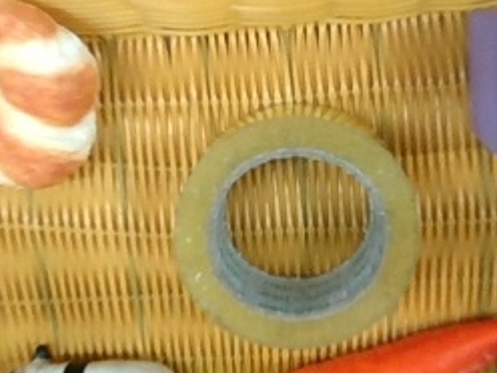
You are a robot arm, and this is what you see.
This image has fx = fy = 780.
Q: To turn away from the croissant, should the wrist camera pan right or left?
A. right
B. left
A: A
Q: Which of the tape or the croissant has the larger y coordinate if y increases downward in the image?
A. the tape
B. the croissant
A: A
Q: Turn this picture upside down. Is the croissant then on the right or left of the tape?
A. left
B. right
A: B
Q: If this image loads line by line from the bottom up, which of the croissant or the tape appears on screen first?
A. the croissant
B. the tape
A: B
